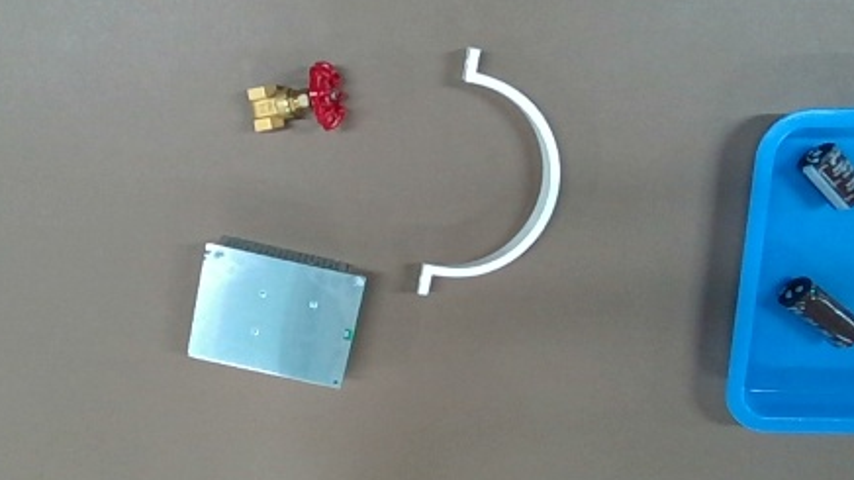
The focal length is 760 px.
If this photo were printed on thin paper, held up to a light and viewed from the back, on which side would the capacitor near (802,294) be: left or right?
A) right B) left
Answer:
B
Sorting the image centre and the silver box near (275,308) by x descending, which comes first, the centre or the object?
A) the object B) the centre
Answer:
B
